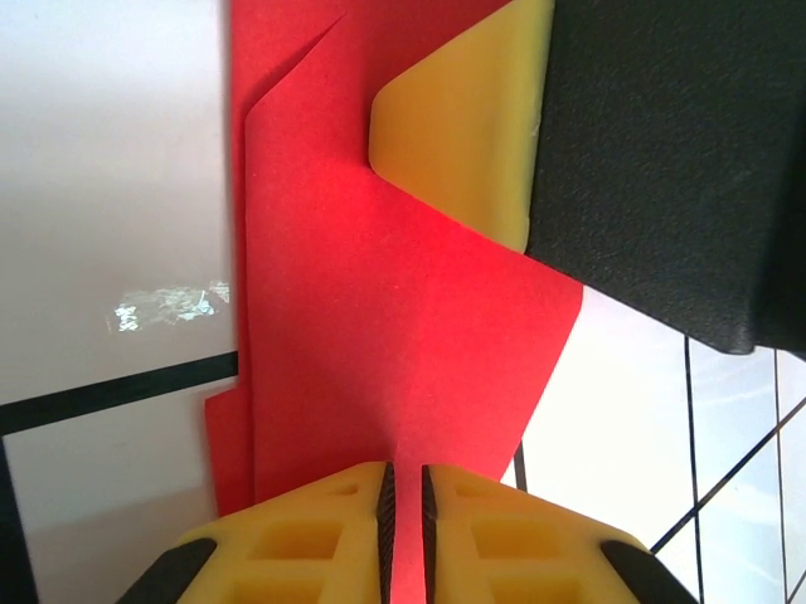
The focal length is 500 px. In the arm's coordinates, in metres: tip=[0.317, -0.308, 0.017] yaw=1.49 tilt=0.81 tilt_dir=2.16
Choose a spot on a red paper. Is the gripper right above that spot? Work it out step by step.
Red paper: pixel (404, 336)
Where the gripper would land: (384, 476)
Error right in the image ≈ 0.004 m
Error up in the image ≈ 0.027 m
Image right, in the arm's axes = (cos(yaw), sin(yaw)) = (cos(1.49), sin(1.49)) = (0.081, 0.997)
Image up, in the arm's axes = (-sin(yaw), cos(yaw)) = (-0.997, 0.081)
Move = error right × image right + error up × image up = 0.004 × (0.081, 0.997) + 0.027 × (-0.997, 0.081) = (-0.027, 0.006) m
New position = tip + move = (0.317, -0.308) + (-0.027, 0.006) = (0.290, -0.302) m
Length of the move = √((-0.027)² + 0.006²) = 0.028 m
Lined up (within 0.02 m)? 0.028 ≥ 0.02, so no
